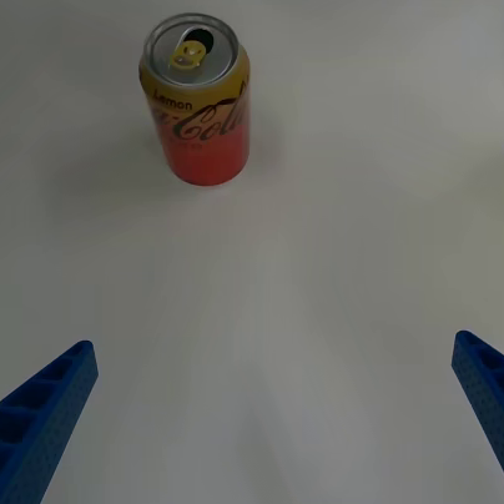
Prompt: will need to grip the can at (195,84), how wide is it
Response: 5.9cm.

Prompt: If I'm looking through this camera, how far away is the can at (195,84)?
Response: 26.7cm.

